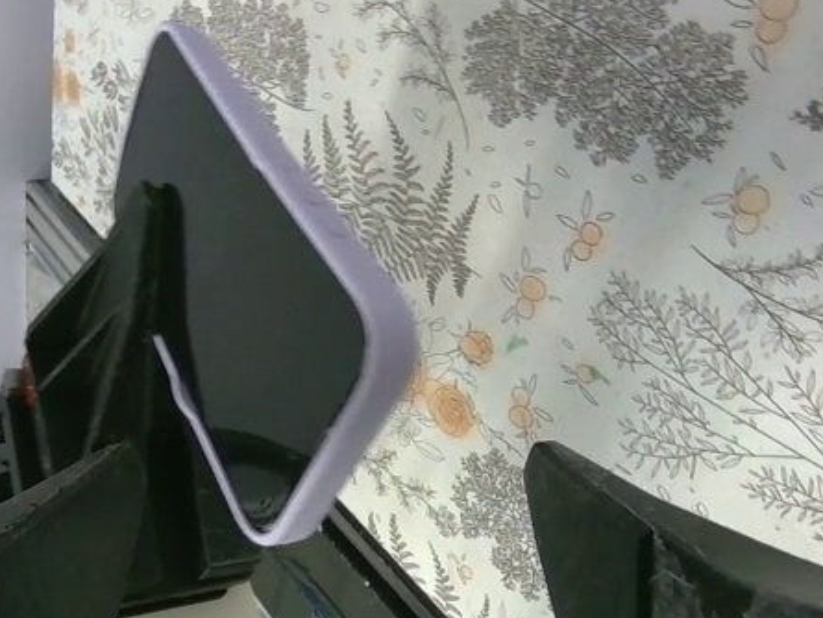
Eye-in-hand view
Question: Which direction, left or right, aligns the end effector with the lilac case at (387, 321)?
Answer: Right, as far as I can tell.

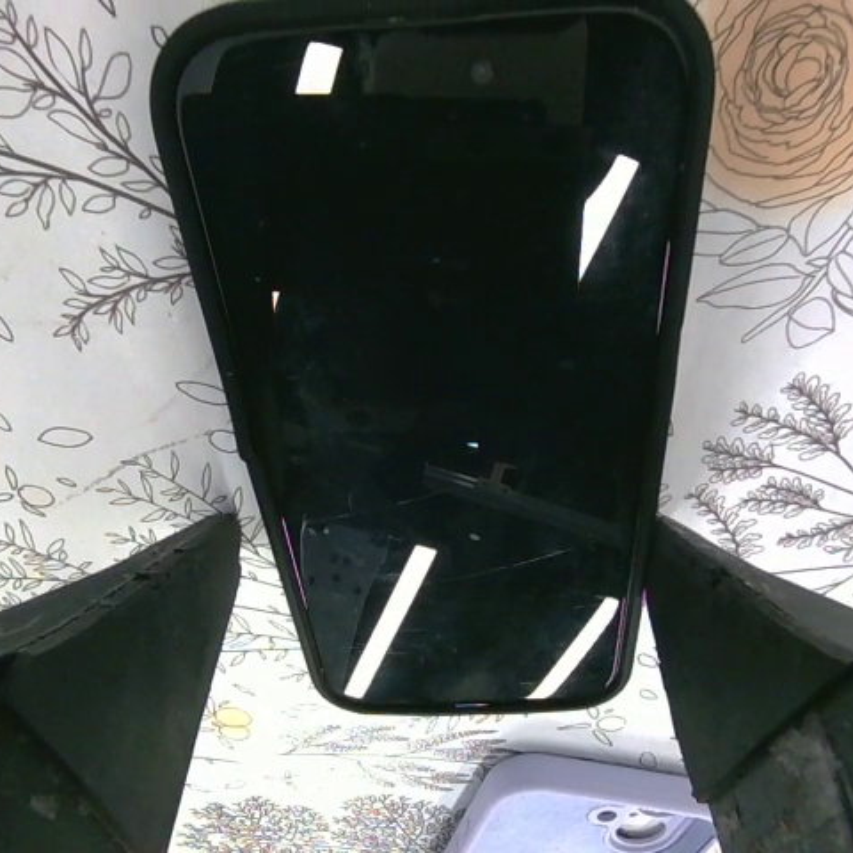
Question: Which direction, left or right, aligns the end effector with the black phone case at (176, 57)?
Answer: Left, as far as I can tell.

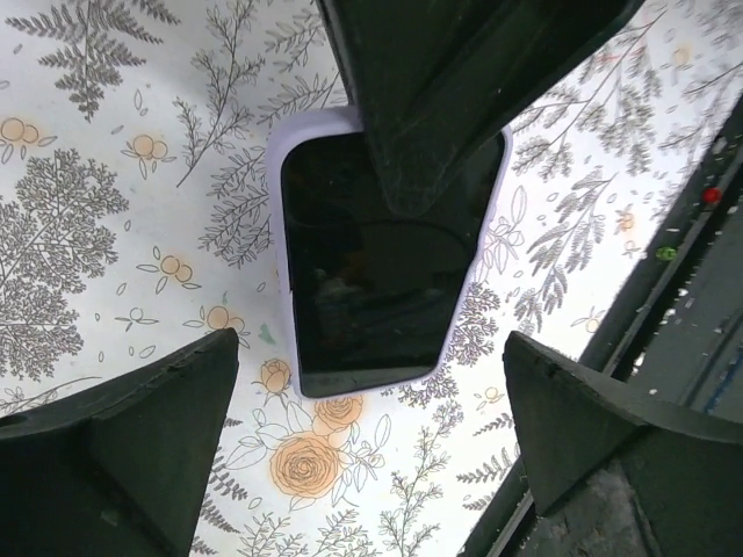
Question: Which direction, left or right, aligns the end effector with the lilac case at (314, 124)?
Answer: Left, as far as I can tell.

